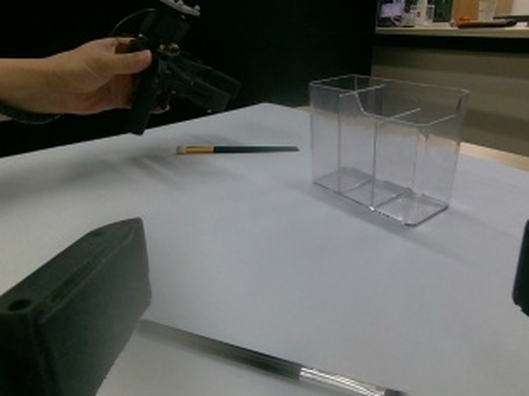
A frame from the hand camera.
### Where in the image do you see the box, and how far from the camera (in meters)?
x=388, y=145, 0.29 m

